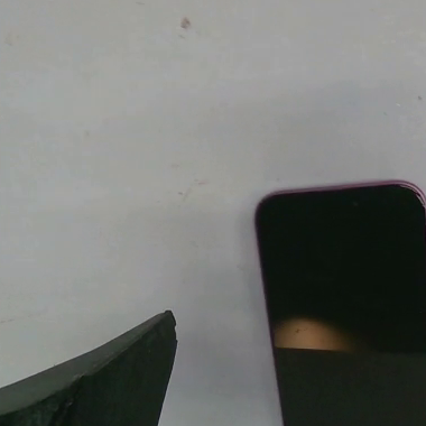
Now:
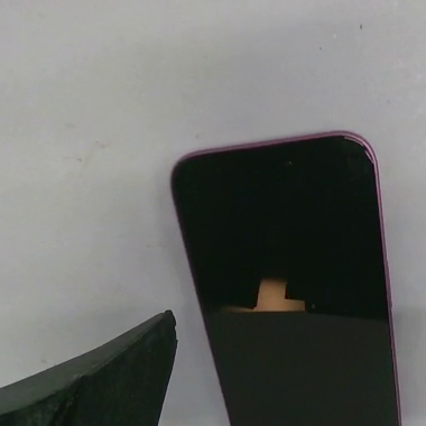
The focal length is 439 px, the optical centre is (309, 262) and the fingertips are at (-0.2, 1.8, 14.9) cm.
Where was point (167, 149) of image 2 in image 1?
[253, 188]
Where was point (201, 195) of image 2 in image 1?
[279, 228]
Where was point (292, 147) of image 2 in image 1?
[356, 191]
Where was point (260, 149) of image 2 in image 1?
[329, 192]
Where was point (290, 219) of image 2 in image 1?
[351, 251]
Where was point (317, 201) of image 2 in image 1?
[375, 236]
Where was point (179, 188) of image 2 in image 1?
[261, 222]
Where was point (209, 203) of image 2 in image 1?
[284, 235]
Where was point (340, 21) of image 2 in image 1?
[402, 92]
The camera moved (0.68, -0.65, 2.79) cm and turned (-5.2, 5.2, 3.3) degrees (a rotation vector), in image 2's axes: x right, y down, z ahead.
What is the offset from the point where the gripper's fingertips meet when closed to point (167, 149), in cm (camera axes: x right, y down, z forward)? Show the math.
Same point in image 1: (253, 188)
Lens distortion: small
Without the rotation = (253, 188) rotated by (5.2, -5.2, -3.3) degrees = (205, 149)
Disparity in x = 205 - 167 = 38 px
Pixels from centre = 205 - 309 = -104 px
Depth = (focal length * move right - pixels from centre * move ahead) / disparity = (439 * 0.68 - (-104) * 2.79) / 38 = (298.52 - (-290.16)) / 38 = 588.68 / 38 = 15.5 cm
Right of the camera = (x - centre x) * depth / focal length = (167 - 309) * 15.5 / 439 = -5.0 cm
Down from the camera = (y - centre y) * depth / focal length = (149 - 262) * 15.5 / 439 = -4.0 cm
From the fingertips = (right, down, depth) - fingertips = (-5.0, -4.0, 15.5) - (-0.2, 1.8, 14.9) = (-4.8, -5.8, 0.6) cm
Between the fingers? no
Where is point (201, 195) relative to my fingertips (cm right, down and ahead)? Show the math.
Same point in image 1: (279, 228)
Lens distortion: small
Without the rotation = (279, 228) rotated by (5.2, -5.2, -3.3) degrees = (235, 190)
Disparity in x = 235 - 201 = 34 px
Pixels from centre = 235 - 309 = -74 px
Depth = (focal length * move right - pixels from centre * move ahead) / disparity = (439 * 0.68 - (-74) * 2.79) / 34 = (298.52 - (-206.46)) / 34 = 504.98 / 34 = 14.9 cm
Right of the camera = (x - centre x) * depth / focal length = (201 - 309) * 14.9 / 439 = -3.7 cm
Down from the camera = (y - centre y) * depth / focal length = (195 - 262) * 14.9 / 439 = -2.3 cm
From the fingertips = (right, down, depth) - fingertips = (-3.7, -2.3, 14.9) - (-0.2, 1.8, 14.9) = (-3.5, -4.1, 0.0) cm
Between the fingers? no
